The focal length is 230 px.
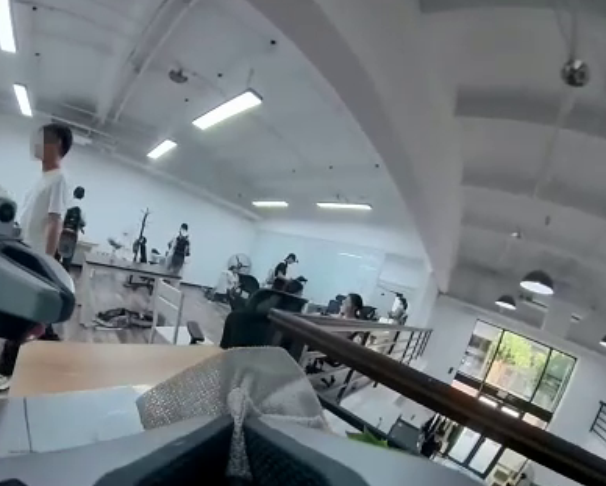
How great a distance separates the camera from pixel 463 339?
19.842 ft

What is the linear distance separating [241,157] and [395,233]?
3864mm

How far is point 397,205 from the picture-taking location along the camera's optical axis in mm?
5451

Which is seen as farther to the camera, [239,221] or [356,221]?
[239,221]

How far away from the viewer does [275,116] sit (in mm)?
3881

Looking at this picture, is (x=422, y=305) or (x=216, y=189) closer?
(x=422, y=305)

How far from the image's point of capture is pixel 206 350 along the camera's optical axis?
891mm

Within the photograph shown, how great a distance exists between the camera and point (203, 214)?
6.107 meters

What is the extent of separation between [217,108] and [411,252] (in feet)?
14.662

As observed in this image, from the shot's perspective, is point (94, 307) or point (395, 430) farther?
point (395, 430)

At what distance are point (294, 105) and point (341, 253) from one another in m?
3.423

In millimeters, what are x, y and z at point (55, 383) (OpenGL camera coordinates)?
(-599, -316, -313)

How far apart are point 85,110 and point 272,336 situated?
579.9 centimetres

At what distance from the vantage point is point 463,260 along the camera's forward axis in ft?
21.111

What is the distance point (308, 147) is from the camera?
15.398 feet

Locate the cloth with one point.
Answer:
(213, 386)

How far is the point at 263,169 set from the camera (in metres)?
5.996

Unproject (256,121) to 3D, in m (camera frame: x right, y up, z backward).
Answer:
(-0.717, 2.156, -4.096)
